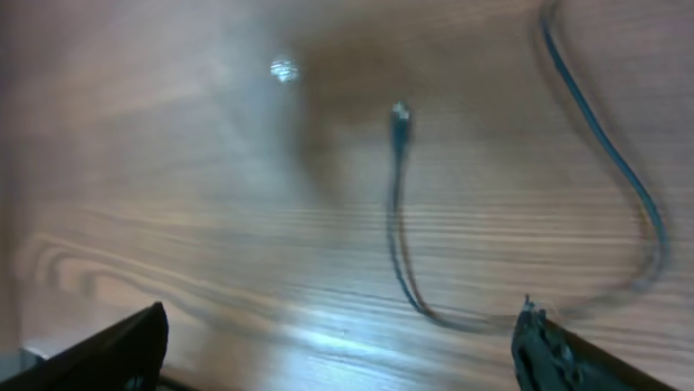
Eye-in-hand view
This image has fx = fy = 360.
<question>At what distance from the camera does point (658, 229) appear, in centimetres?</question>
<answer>Point (658, 229) sits about 21.0 cm away.</answer>
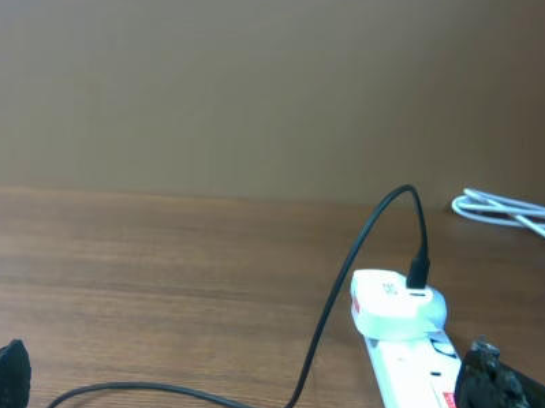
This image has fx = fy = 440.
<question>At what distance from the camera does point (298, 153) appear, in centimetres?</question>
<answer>Point (298, 153) sits about 62.6 cm away.</answer>
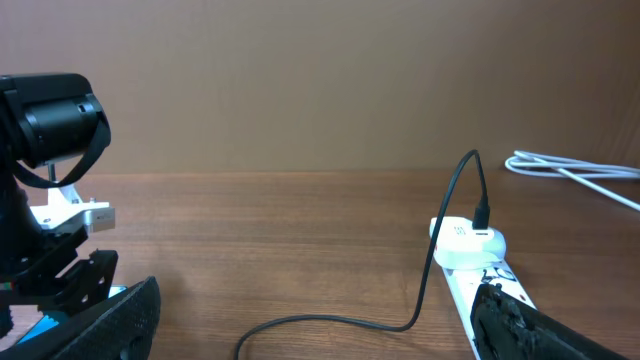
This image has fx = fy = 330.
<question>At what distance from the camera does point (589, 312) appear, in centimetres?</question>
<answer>Point (589, 312) sits about 31.1 cm away.</answer>
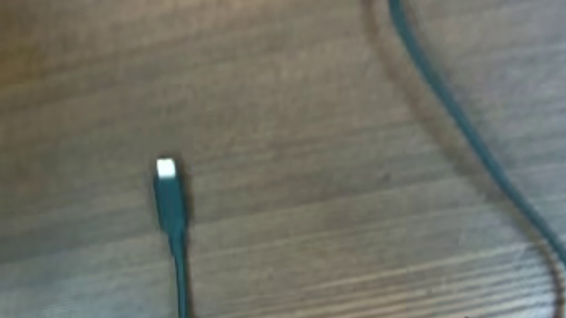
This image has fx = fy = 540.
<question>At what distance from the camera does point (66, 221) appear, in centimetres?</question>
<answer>Point (66, 221) sits about 22.1 cm away.</answer>
